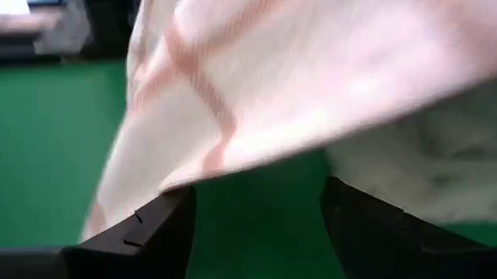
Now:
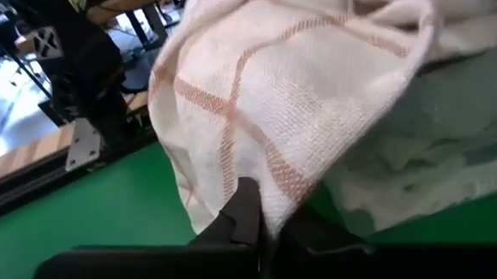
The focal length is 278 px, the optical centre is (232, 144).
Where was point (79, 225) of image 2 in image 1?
[28, 113]
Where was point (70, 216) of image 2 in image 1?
[21, 100]
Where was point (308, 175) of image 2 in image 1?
moved
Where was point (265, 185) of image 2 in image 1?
moved
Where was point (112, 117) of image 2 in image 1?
[113, 9]
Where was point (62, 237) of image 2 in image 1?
[2, 119]
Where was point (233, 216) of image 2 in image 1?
on the gripper
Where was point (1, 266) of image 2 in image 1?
out of view
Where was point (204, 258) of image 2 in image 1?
on the gripper
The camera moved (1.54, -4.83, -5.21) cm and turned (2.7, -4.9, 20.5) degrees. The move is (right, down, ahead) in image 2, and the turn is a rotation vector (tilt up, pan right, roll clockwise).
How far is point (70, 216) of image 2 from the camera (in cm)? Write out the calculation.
Match in image 1: (21, 100)
Lens distortion: small
Without the rotation = (21, 100) rotated by (-2.7, 4.9, -20.5) degrees = (56, 183)
Disparity in y = 183 - 216 = -33 px
Pixels from centre = 183 - 144 = 39 px
Depth = (focal length · move down - pixels from centre · move ahead) / disparity = (278 · (-4.83) - 39 · (-5.21)) / (-33) = (-1342.74 - (-203.19)) / (-33) = -1139.55 / (-33) = 34.5 cm
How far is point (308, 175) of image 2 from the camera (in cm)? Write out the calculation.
Match in image 1: it moved, so can't triangulate
Depth ≈ 7.5 cm
